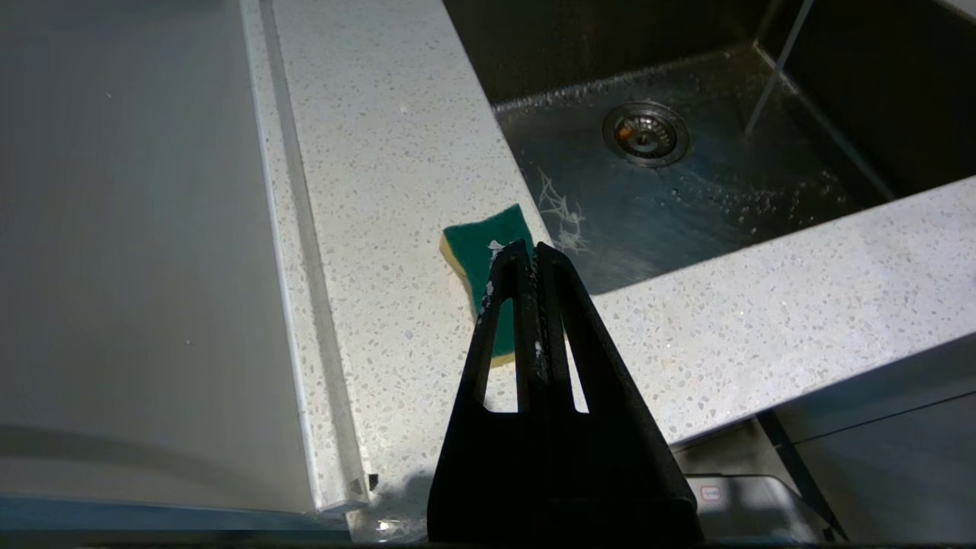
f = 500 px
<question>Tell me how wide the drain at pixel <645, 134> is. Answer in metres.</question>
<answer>About 0.111 metres across.</answer>
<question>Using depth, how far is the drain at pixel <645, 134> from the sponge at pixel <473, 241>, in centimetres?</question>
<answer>I get 43.4 centimetres.</answer>
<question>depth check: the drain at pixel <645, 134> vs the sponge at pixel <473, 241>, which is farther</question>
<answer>The drain lies farther out.</answer>
